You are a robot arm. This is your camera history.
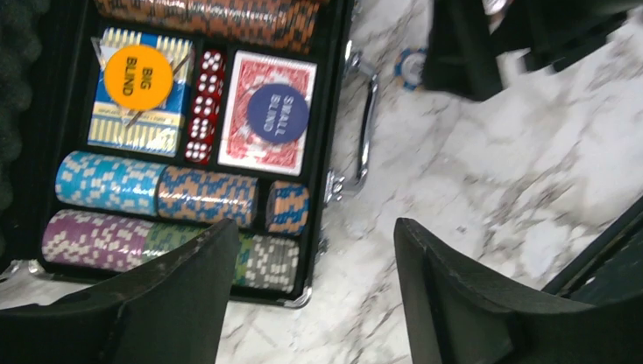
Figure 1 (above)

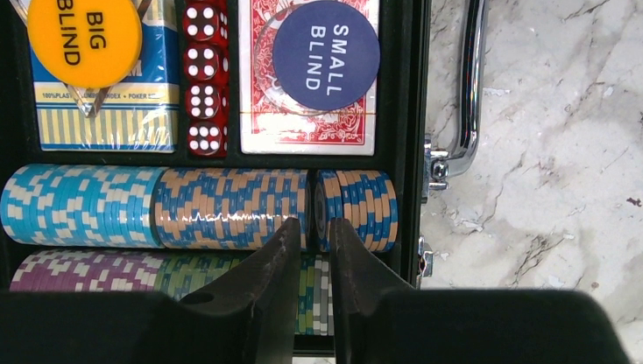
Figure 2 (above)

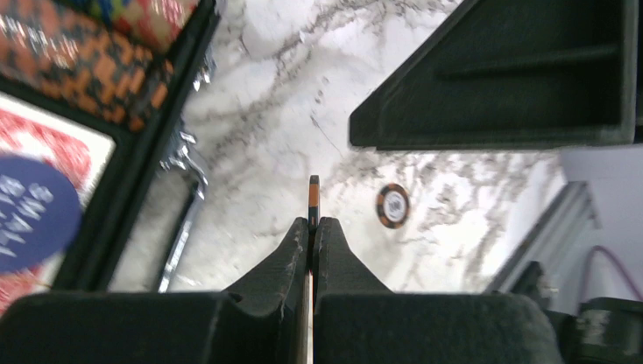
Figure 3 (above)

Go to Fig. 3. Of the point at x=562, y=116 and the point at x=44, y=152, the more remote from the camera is the point at x=44, y=152.
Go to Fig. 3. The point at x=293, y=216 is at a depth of 10.8 inches.
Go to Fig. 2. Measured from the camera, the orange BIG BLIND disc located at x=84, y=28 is 6.5 inches away.
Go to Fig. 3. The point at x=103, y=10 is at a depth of 7.0 inches.
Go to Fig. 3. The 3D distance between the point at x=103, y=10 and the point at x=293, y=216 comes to 6.5 inches.
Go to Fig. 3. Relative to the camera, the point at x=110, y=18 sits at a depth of 7.2 inches.
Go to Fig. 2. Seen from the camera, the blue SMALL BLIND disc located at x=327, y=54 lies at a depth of 6.6 inches.
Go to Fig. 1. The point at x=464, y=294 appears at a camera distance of 2.9 inches.
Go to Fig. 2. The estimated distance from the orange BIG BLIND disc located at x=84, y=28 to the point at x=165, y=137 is 2.2 inches.
